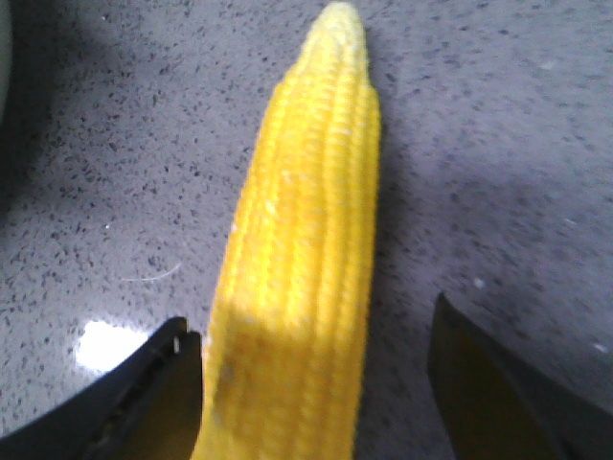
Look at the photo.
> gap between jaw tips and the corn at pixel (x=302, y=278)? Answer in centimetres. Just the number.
2.4
